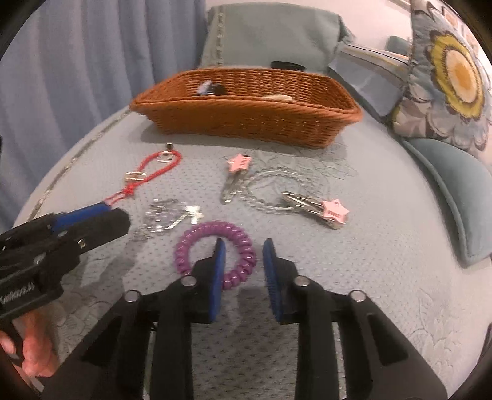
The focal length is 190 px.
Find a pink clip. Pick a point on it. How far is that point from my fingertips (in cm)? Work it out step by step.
Where the fingertips would meet: at (246, 252), depth ≈ 12.9 cm
Pink clip: at (241, 161), depth ≈ 17.7 cm
Ahead = object depth − fingertip depth = 17.7 − 12.9 = 4.8 cm
Right of the fingertips ≈ -0.4 cm
Down from the fingertips ≈ -7.2 cm
Distance = √(ahead² + right² + down²) = √(4.8² + (-0.4)² + (-7.2)²) = 8.7 cm
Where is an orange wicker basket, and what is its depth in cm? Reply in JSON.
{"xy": [322, 107], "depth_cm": 15.6}
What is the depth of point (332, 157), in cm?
20.8
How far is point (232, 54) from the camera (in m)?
0.857
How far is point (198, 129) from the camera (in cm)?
22.6
